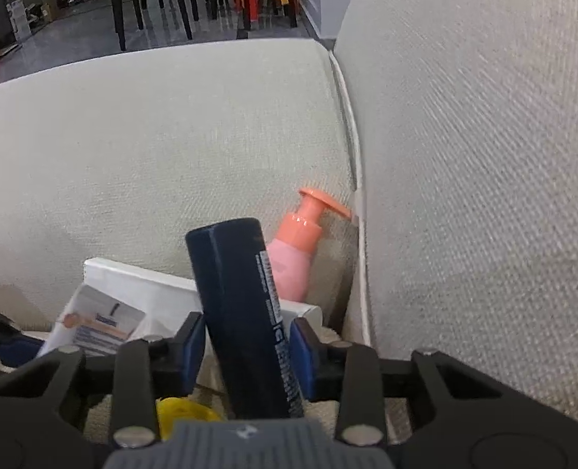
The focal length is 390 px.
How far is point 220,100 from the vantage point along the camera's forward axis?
0.26 meters

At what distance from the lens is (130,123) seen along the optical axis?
0.25m

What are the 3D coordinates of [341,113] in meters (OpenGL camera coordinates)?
(0.037, 0.084, -0.258)

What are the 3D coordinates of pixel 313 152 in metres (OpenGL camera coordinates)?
(0.016, 0.051, -0.239)

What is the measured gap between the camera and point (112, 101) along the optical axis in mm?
263

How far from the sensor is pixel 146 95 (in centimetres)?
26.4

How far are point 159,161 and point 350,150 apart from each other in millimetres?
122

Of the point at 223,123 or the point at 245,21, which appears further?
the point at 245,21

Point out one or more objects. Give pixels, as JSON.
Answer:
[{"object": "dark blue tube", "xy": [243, 314]}]

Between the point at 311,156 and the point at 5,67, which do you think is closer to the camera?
the point at 311,156

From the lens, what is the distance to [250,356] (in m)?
0.12

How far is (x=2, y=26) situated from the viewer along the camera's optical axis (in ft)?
7.92

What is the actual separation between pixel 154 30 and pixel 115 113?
2.15 m

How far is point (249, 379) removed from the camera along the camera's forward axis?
0.376ft

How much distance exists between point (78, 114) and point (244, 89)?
131 millimetres

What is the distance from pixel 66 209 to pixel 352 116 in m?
0.20

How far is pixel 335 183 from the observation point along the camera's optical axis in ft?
0.75
